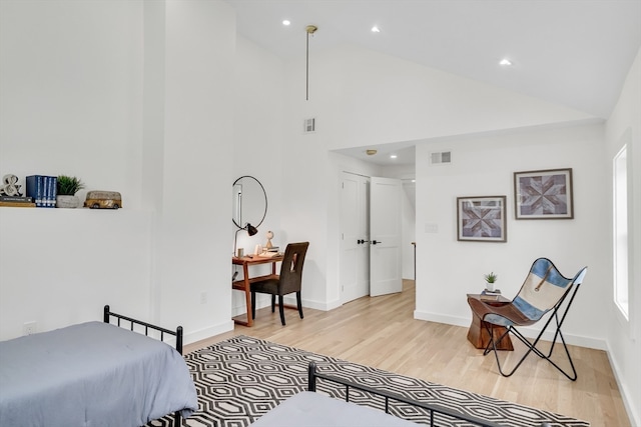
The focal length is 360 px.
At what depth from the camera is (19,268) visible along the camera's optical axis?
2.67m

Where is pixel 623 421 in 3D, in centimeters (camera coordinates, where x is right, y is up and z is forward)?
(196, -135, 235)

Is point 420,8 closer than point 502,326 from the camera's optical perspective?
Yes

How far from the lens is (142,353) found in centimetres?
210

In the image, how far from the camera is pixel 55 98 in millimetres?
3115

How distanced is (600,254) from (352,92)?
11.4ft

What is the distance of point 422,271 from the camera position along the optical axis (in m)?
4.72

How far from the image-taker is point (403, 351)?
11.8 ft

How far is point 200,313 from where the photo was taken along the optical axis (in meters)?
3.91

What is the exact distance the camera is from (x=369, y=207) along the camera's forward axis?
6.32m

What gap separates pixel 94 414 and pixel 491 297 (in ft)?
11.7

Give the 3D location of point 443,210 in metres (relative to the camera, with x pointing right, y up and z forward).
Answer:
(1.54, 0.04, 4.57)

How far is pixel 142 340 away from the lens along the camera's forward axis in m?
2.29

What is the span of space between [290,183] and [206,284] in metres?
2.18

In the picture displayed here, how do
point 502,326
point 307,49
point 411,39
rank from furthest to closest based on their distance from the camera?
point 307,49
point 502,326
point 411,39

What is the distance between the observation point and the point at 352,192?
5.88 m

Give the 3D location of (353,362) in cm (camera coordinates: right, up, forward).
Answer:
(30, -136, 330)

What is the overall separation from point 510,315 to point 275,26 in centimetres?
433

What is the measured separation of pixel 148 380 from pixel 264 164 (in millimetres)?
3707

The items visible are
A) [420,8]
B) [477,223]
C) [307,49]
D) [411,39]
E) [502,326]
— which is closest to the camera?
[420,8]

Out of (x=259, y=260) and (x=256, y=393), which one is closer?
(x=256, y=393)

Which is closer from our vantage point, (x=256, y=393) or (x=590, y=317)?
(x=256, y=393)

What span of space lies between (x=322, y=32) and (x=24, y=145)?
367cm
